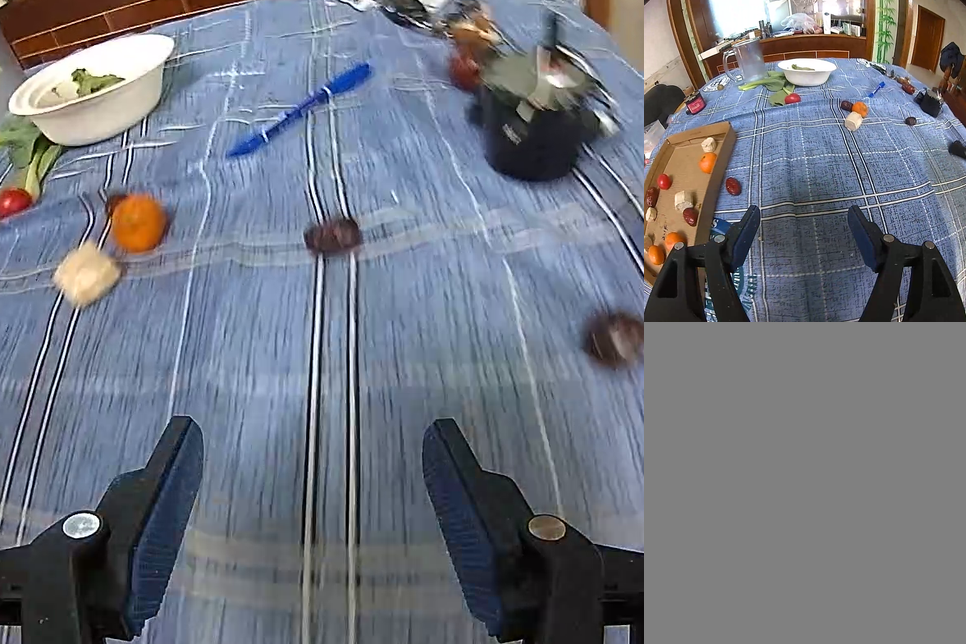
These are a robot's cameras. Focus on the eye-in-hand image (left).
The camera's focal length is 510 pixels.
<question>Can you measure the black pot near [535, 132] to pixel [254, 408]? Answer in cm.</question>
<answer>18.4</answer>
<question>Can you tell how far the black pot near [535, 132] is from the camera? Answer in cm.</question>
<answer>21.8</answer>
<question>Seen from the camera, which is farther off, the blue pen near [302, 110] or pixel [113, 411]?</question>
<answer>blue pen near [302, 110]</answer>
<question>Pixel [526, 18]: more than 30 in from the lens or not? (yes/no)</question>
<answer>no</answer>
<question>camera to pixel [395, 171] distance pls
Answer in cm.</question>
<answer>27.0</answer>
